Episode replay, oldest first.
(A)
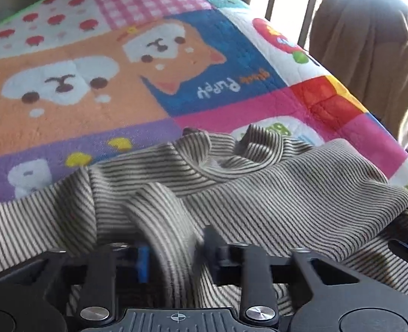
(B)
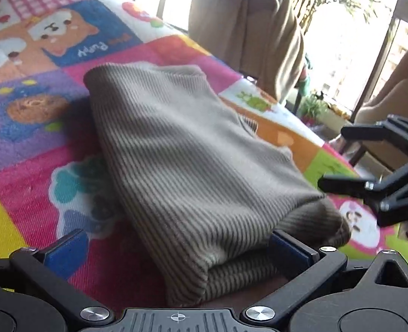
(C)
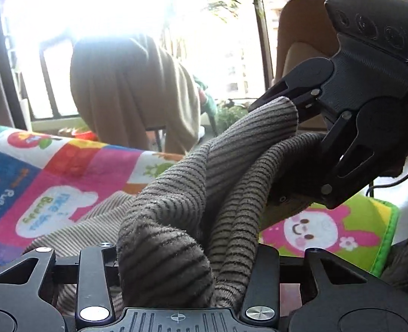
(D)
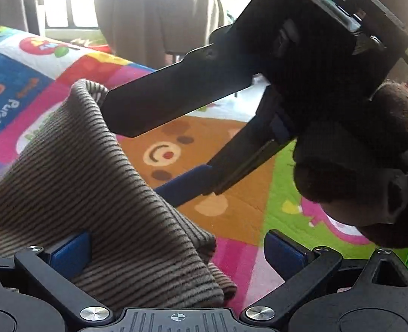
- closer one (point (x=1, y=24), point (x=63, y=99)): point (x=63, y=99)
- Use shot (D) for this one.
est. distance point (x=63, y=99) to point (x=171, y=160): 25 cm
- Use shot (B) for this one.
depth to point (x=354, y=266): 8 cm
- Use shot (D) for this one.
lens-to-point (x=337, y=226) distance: 26 cm
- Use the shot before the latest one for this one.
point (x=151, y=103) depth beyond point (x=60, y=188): 80 cm
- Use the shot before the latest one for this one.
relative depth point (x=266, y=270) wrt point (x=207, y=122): -150 cm
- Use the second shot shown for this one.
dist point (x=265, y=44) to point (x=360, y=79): 114 cm
